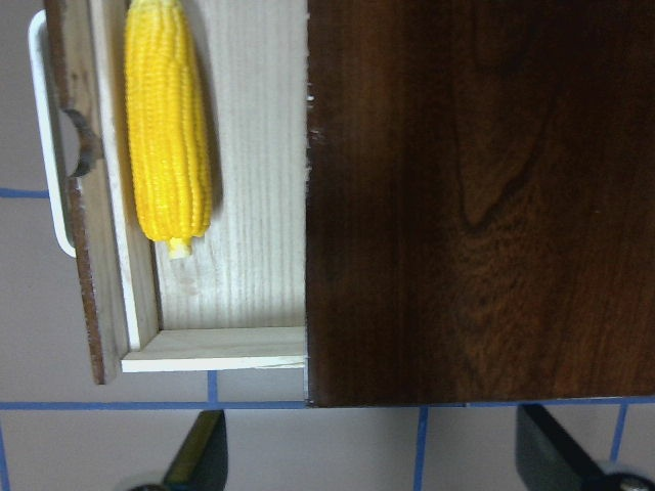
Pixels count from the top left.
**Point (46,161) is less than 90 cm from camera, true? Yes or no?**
Yes.

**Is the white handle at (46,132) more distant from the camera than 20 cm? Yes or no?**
Yes.

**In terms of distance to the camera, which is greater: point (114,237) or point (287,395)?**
Point (287,395).

